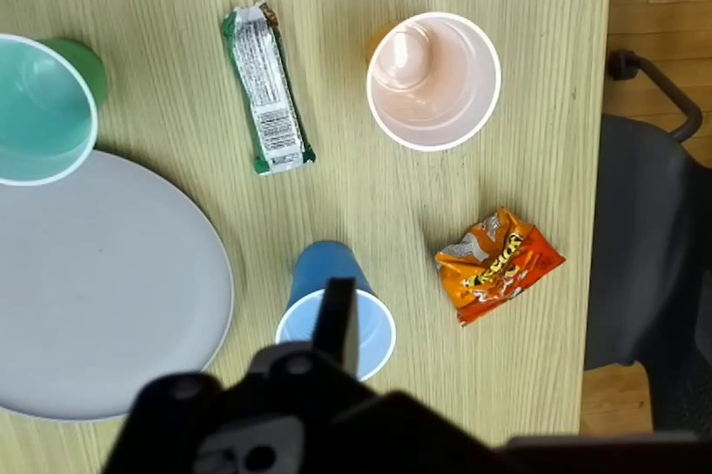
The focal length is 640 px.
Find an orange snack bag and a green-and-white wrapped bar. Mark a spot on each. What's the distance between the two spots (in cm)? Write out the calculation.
Orange snack bag: at (499, 264), depth ≈ 59.5 cm
Green-and-white wrapped bar: at (265, 88), depth ≈ 50.2 cm
Offset in the image plane ≈ 24.3 cm
Depth offset = 59.5 − 50.2 = 9.3 cm
Straight-line distance = √(offset in the image plane² + depth offset²) = √(24.3² + 9.3²) = 26.0 cm
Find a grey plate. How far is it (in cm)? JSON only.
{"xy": [64, 296], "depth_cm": 56.0}
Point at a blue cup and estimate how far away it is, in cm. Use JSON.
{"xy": [380, 330], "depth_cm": 52.2}
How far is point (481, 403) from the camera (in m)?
0.714
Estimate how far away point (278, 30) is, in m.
0.502
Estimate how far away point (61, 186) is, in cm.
52.1
